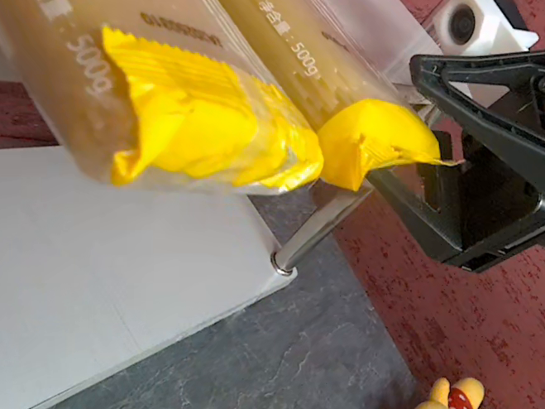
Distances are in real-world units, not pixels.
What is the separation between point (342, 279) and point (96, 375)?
45.4 centimetres

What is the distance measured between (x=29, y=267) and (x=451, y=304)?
1.919 feet

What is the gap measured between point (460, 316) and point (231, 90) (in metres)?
0.771

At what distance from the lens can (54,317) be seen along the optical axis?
45.3cm

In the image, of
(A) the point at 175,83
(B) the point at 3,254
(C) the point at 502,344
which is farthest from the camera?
(C) the point at 502,344

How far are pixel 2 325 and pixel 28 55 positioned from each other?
0.351m

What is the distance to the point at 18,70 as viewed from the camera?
11.8cm

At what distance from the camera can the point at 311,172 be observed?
16.8 cm

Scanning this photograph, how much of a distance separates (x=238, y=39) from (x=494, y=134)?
0.365ft

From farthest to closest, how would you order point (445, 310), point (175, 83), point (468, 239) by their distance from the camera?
point (445, 310) → point (468, 239) → point (175, 83)

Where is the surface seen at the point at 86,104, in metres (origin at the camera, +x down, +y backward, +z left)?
(-0.017, -0.106, 0.031)

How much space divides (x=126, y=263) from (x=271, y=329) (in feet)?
0.726

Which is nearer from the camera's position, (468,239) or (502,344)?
(468,239)

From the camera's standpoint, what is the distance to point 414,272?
869 mm

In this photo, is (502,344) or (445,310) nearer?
(502,344)

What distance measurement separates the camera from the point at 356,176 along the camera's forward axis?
0.621 feet

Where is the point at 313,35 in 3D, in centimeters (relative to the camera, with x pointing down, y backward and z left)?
(-5.6, -19.4, -1.5)

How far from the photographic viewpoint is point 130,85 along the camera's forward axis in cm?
10.4

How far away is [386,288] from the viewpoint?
905 mm

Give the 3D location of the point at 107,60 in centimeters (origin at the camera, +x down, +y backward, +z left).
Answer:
(-2.5, -10.7, 2.9)

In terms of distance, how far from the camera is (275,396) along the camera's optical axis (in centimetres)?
62.6

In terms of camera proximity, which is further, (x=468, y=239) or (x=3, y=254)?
(x=3, y=254)

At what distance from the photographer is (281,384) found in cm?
64.4
